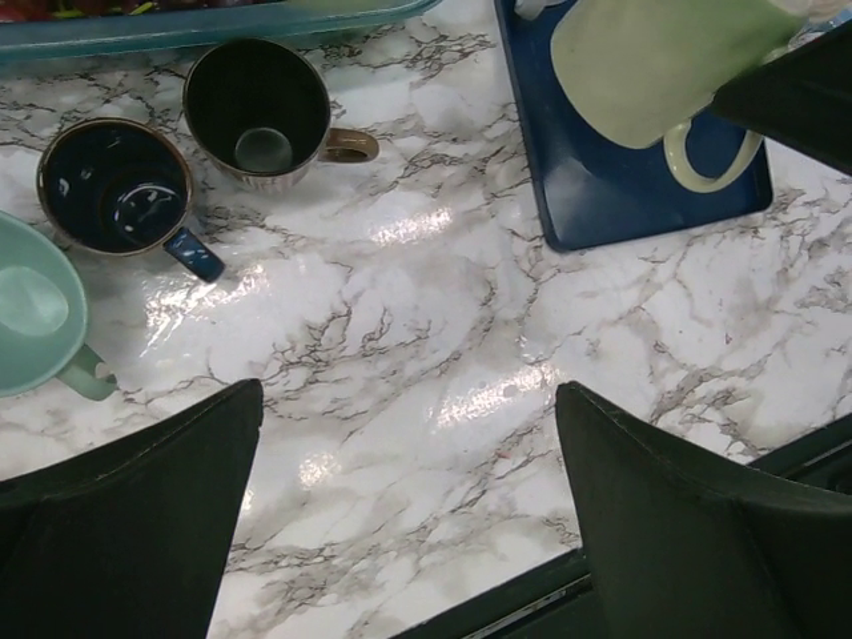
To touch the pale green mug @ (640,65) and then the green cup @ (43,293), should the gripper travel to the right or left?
Left.
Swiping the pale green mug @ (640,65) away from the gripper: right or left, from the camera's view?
Right.
